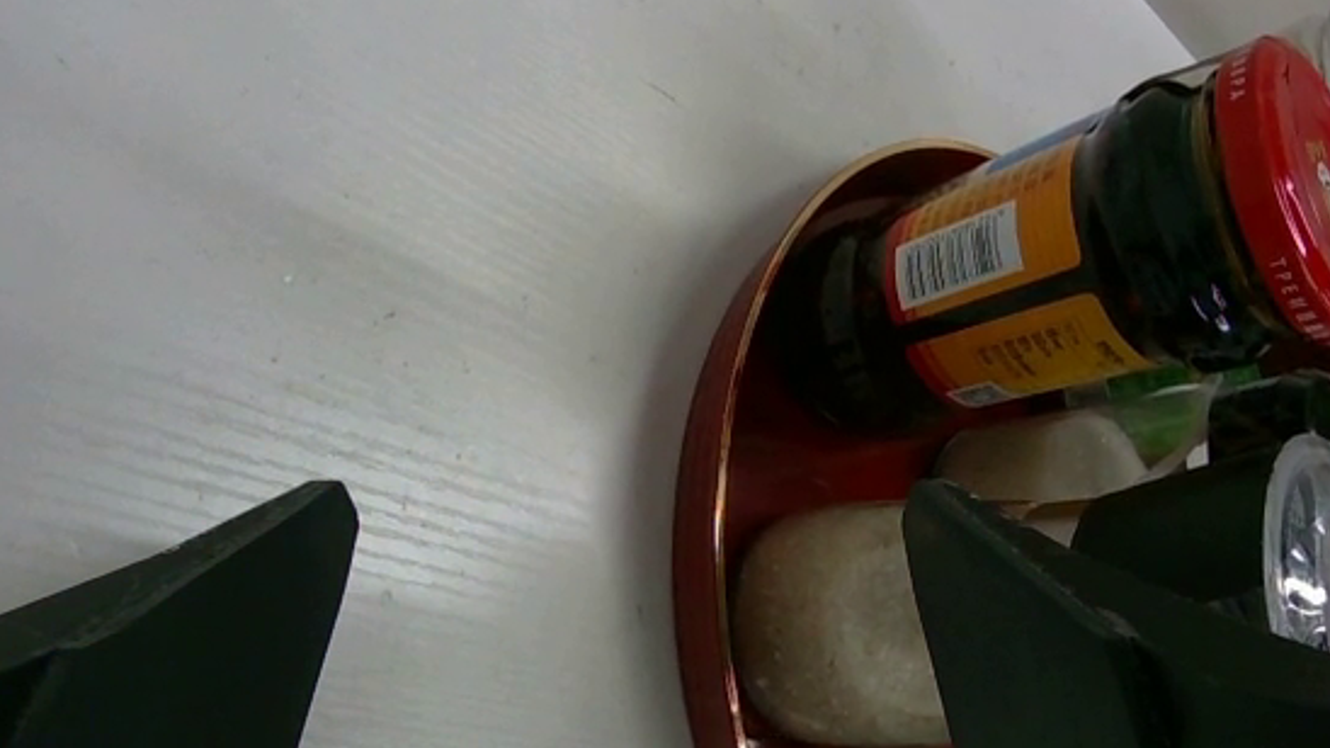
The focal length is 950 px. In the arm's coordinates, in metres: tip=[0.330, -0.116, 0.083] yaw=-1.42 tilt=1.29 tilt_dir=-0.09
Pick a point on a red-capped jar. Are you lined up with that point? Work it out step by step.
Red-capped jar: at (1192, 227)
Where the gripper would land if lowered straight down: (419, 555)
Offset right in the picture: about 0.100 m
Offset up in the picture: about 0.060 m
Picture right, in the arm's axes = (cos(yaw), sin(yaw)) = (cos(-1.42), sin(-1.42)) = (0.150, -0.989)
Picture up, in the arm's axes = (-sin(yaw), cos(yaw)) = (0.989, 0.150)
Move = offset right * picture right + offset up * picture up = 0.100 * (0.150, -0.989) + 0.060 * (0.989, 0.150) = (0.074, -0.090) m
New position = tip + move = (0.330, -0.116) + (0.074, -0.090) = (0.404, -0.206) m
Length of the move = sqrt(0.074^2 + (-0.090)^2) = 0.117 m
Lined up (within 0.02 m)? 0.117 >= 0.02, so no
